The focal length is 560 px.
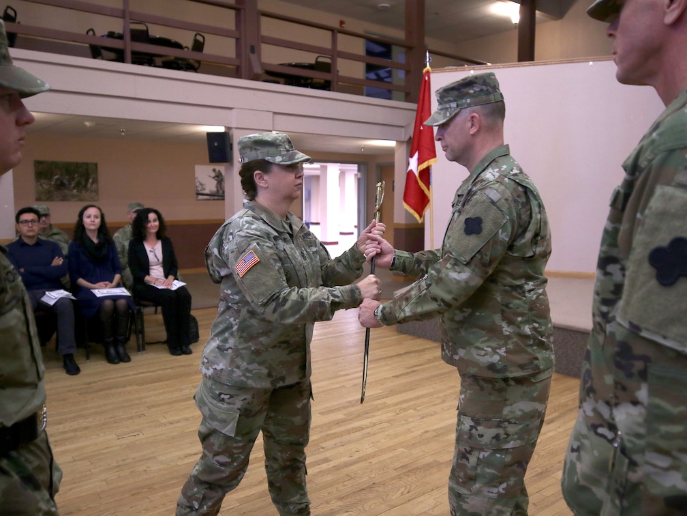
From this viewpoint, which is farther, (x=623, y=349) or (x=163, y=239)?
(x=163, y=239)

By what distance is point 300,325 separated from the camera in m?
2.12

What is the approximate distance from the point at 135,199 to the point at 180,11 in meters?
3.53

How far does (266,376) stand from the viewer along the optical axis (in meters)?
2.02

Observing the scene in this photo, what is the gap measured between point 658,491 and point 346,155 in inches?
481

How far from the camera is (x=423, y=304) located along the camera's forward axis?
179 cm

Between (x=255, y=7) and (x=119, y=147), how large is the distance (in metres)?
3.69

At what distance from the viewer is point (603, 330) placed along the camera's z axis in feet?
3.09

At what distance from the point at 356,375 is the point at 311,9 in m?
9.35

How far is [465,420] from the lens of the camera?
184cm

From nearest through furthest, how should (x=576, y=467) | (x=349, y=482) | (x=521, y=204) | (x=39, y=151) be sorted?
(x=576, y=467)
(x=521, y=204)
(x=349, y=482)
(x=39, y=151)

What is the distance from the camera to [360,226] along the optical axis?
1355cm

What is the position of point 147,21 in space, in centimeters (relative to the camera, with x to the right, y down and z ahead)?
(-242, -291, 694)

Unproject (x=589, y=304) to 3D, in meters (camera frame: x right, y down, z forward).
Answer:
(2.38, 0.45, 5.43)

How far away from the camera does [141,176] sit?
9.98 metres

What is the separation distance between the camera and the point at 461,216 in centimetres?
180

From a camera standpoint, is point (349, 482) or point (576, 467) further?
point (349, 482)

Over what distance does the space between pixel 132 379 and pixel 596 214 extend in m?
5.67

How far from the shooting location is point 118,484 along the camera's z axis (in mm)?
2813

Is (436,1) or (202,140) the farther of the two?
(436,1)

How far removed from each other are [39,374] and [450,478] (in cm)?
131

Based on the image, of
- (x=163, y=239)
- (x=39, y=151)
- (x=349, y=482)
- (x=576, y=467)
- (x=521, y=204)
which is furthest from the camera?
(x=39, y=151)

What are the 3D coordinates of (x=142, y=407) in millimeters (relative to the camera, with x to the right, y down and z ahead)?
(-1399, 1039, 3908)
